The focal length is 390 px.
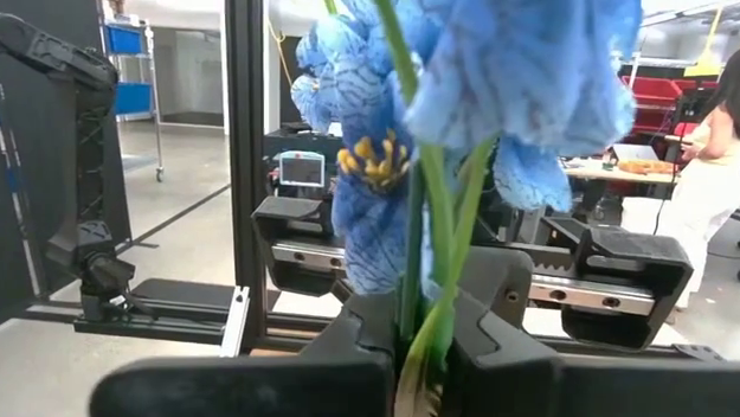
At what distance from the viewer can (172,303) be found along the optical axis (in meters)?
0.645

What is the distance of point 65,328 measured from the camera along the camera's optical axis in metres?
1.851

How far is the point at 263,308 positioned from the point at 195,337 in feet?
0.388

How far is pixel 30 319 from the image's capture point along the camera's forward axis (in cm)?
190.5

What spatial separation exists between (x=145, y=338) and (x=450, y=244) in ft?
2.194

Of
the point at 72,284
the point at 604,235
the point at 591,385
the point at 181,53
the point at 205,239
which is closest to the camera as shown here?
the point at 591,385

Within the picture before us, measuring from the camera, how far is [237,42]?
45.1 centimetres

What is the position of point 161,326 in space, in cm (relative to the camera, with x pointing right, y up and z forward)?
(-32.7, -18.5, 59.4)

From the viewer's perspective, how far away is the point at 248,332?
56.8cm

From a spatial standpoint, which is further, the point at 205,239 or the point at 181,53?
the point at 181,53

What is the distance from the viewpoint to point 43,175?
2.034m

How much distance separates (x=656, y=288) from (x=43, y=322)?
251.6cm

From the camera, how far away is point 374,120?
0.237ft

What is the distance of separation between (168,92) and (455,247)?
209.55 inches

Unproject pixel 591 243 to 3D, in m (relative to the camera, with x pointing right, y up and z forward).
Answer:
(0.089, -0.014, 0.152)

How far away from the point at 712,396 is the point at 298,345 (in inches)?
23.44

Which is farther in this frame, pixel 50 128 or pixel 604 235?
pixel 50 128

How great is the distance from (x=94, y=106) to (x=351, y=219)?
2.004ft

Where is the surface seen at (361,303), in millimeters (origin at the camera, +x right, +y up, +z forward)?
(-2, -19, 77)

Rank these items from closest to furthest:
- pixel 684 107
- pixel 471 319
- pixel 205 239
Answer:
pixel 471 319 < pixel 205 239 < pixel 684 107

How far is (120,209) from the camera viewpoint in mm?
2695

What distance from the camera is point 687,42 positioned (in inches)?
150.34

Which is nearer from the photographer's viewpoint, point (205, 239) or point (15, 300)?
point (15, 300)
